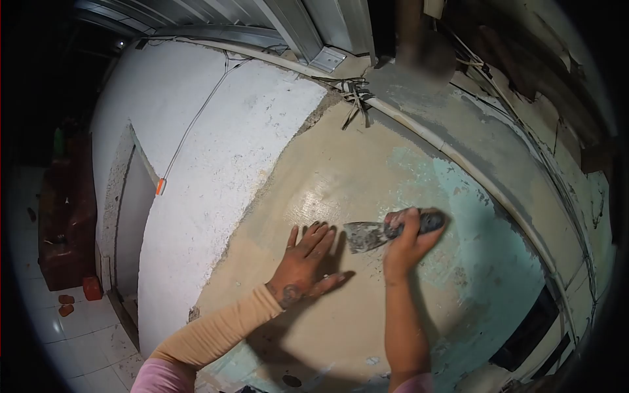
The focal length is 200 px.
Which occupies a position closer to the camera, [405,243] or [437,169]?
[405,243]

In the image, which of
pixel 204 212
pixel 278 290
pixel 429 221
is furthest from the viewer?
pixel 204 212

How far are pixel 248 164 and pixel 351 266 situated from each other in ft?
1.11

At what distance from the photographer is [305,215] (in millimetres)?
430

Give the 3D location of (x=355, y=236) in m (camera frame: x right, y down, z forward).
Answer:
(0.078, 0.074, 0.392)

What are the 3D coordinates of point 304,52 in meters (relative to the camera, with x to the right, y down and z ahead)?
(-0.028, -0.365, 0.405)

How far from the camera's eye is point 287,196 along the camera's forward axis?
0.44m

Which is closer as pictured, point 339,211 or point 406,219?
point 406,219

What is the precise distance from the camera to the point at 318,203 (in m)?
0.42

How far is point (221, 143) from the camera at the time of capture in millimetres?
508

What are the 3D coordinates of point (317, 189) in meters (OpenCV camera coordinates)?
(0.002, -0.021, 0.426)

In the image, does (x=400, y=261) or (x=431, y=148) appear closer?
(x=400, y=261)

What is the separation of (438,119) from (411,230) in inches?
11.05

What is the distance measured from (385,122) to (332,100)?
0.13 m

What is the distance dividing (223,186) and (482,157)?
2.131 feet

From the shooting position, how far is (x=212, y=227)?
497 mm

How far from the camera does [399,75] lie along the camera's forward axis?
38.9 centimetres

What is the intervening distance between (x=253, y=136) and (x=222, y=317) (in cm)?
41.3

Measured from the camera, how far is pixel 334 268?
1.364ft

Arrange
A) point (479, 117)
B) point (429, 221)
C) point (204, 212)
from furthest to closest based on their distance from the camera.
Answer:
point (204, 212), point (479, 117), point (429, 221)

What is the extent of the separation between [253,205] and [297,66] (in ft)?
1.19

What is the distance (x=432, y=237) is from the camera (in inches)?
10.70

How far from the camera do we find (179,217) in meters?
0.55
